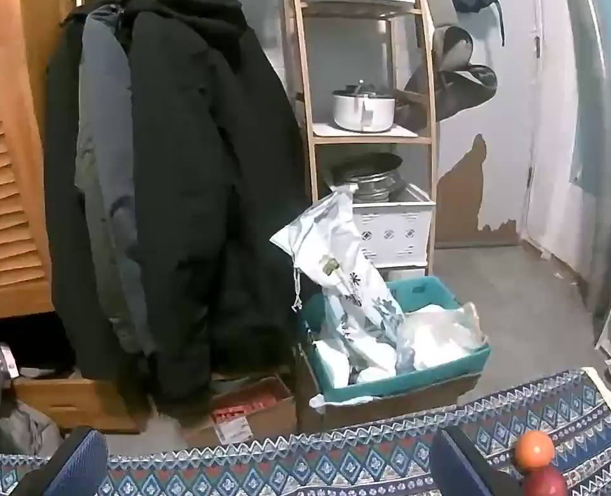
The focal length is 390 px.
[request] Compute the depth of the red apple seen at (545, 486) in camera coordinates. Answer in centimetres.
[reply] Approximately 36.6 cm.
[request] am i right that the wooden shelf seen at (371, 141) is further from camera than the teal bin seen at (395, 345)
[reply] Yes
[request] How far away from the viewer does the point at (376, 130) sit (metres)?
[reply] Looks like 0.870 m.
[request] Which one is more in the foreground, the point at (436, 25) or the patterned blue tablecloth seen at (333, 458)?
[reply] Should be the patterned blue tablecloth seen at (333, 458).
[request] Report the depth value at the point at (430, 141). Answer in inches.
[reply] Approximately 33.9 in.
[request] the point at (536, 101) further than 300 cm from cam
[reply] No
